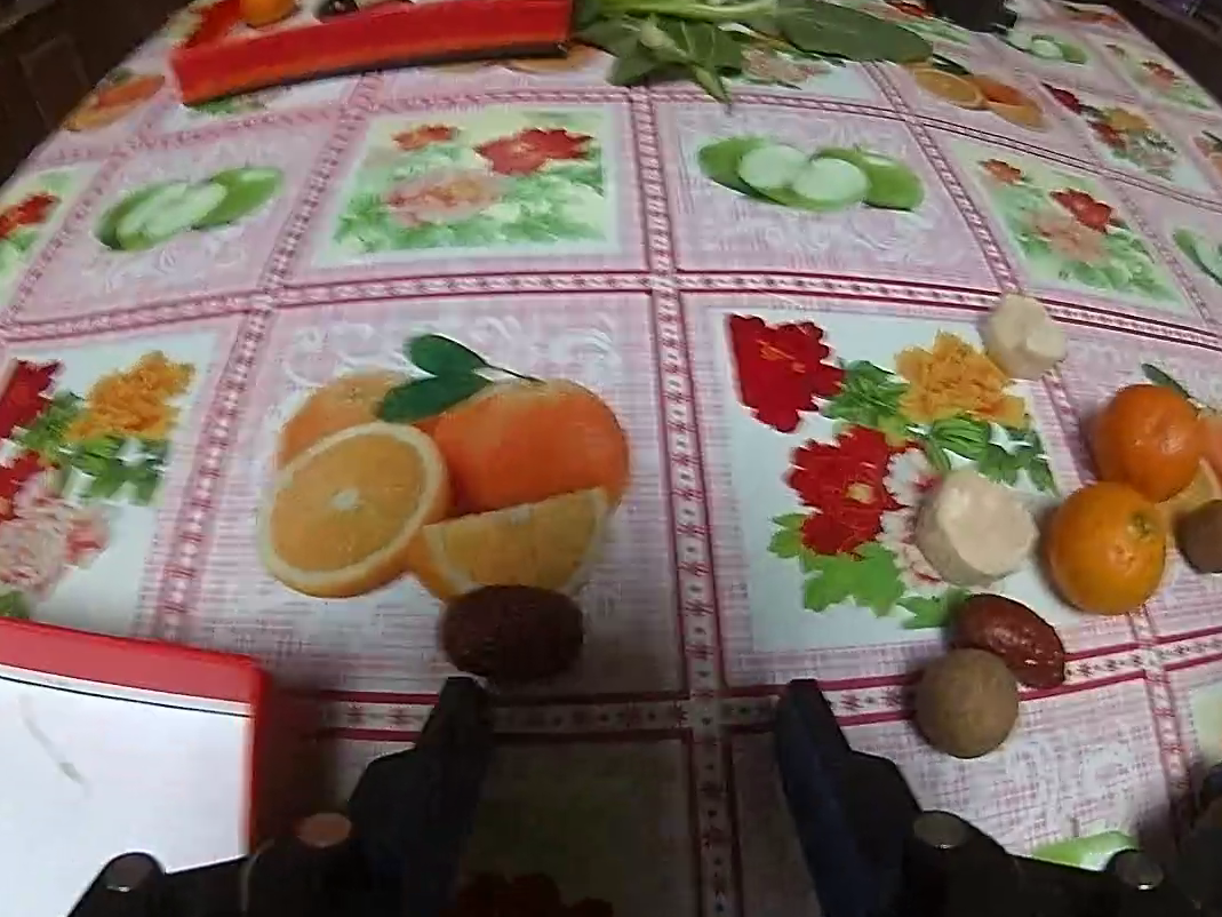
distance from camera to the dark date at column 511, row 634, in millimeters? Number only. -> 129
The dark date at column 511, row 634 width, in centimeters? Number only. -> 1.8
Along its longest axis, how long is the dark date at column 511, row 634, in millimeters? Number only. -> 28
